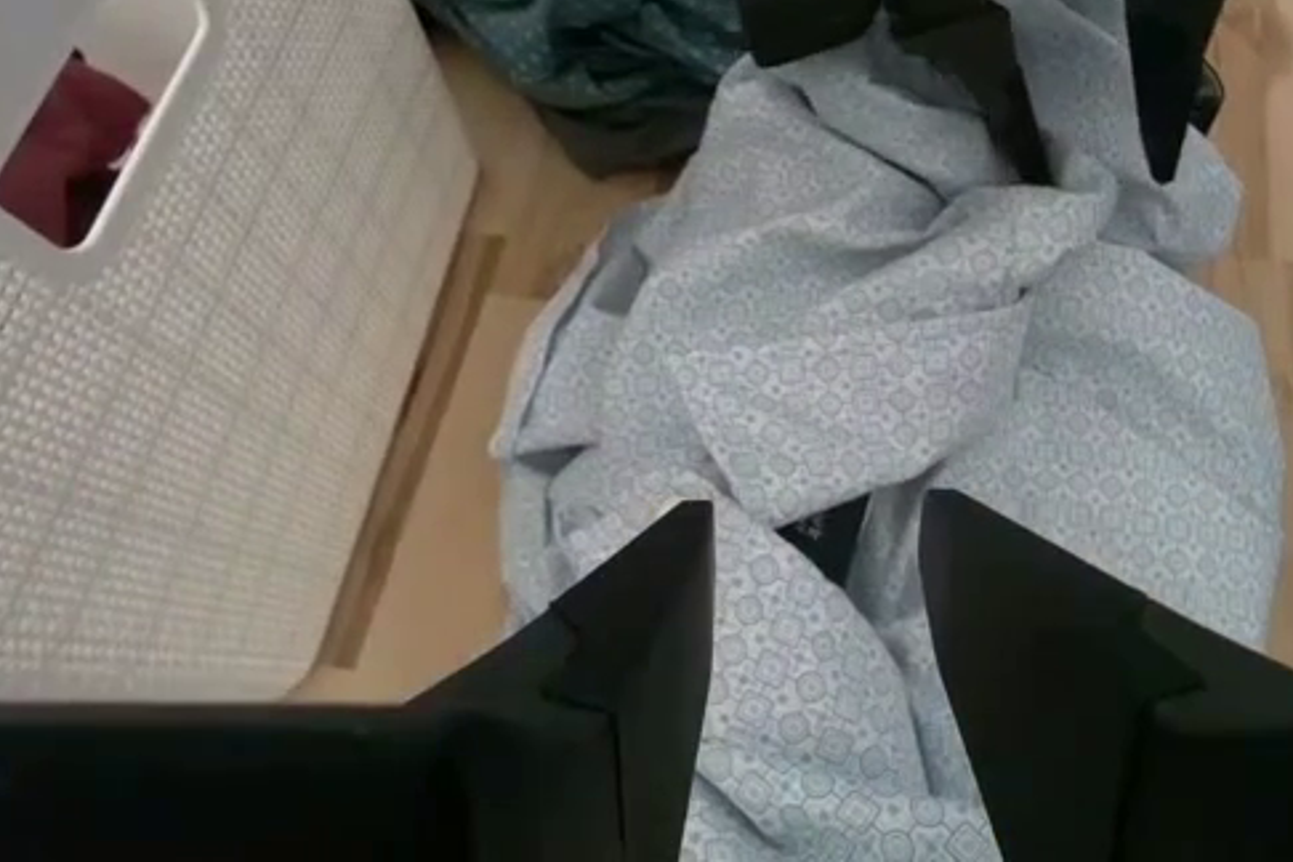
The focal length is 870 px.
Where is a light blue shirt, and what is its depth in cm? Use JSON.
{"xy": [951, 360], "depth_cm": 25.9}
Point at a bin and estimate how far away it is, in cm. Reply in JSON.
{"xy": [176, 360], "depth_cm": 23.4}
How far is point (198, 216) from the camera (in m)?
0.23
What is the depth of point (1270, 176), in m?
0.36
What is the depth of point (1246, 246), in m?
0.35
